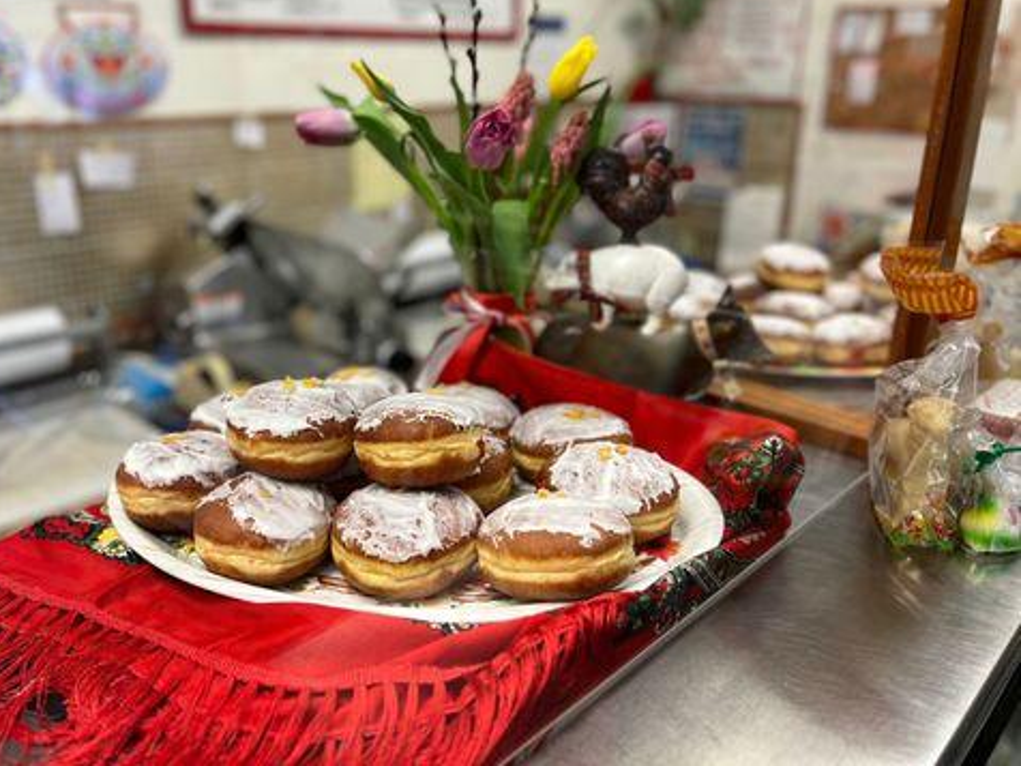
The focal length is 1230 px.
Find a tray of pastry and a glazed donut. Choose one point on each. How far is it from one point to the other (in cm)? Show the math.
Tray of pastry: at (408, 501), depth ≈ 73.2 cm
Glazed donut: at (556, 548), depth ≈ 70.0 cm
Gap in the image plane ≈ 8.8 cm
Depth gap = 73.2 - 70.0 = 3.2 cm
Distance = sqrt(gap in the image plane^2 + depth gap^2) = sqrt(8.8^2 + 3.2^2) = 9.4 cm
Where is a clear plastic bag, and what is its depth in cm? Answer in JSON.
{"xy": [923, 440], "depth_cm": 81.4}
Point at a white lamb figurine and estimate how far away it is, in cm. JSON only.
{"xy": [627, 280], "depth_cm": 89.9}
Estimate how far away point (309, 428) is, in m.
0.754
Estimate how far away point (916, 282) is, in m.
0.817
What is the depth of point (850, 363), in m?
1.148
